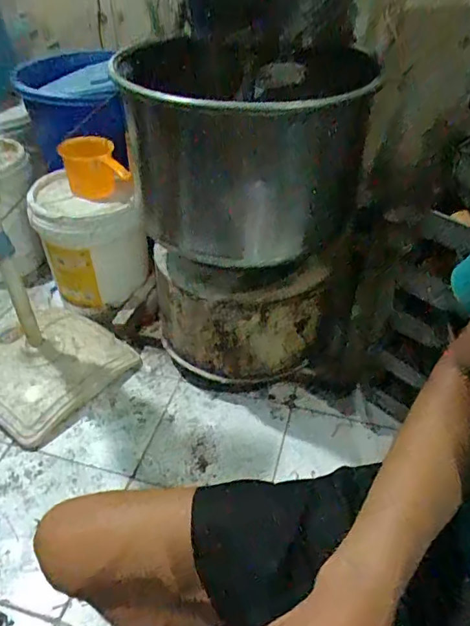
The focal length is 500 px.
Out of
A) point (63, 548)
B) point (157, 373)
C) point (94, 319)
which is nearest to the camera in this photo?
point (63, 548)

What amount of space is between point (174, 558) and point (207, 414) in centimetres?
83.0

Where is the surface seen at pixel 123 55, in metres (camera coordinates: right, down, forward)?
(-0.246, -0.572, 1.112)

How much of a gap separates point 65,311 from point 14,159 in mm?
552

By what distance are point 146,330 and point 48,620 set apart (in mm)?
773

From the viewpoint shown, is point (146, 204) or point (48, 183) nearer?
point (146, 204)

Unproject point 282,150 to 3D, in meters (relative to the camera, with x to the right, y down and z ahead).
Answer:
(0.090, -0.308, 0.947)

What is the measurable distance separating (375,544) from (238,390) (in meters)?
1.004

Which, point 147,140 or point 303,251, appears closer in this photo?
point 147,140

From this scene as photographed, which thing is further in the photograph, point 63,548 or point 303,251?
point 303,251

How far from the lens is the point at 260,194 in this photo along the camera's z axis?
0.990 meters

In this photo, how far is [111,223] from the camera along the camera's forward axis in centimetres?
137.2

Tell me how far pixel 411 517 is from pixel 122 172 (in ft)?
4.158

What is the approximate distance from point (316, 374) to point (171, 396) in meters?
0.402

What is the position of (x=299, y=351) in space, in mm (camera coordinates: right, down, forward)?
(172, 103, 1342)

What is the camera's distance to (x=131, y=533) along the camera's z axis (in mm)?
491

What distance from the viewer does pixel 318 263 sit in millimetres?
1182

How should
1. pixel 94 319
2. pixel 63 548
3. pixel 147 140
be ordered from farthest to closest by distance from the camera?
1. pixel 94 319
2. pixel 147 140
3. pixel 63 548

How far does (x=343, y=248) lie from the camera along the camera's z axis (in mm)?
1196

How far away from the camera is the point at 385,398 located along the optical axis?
1.335m

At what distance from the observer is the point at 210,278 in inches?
43.86

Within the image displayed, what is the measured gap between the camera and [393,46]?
107.9 cm

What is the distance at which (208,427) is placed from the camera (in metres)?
1.280
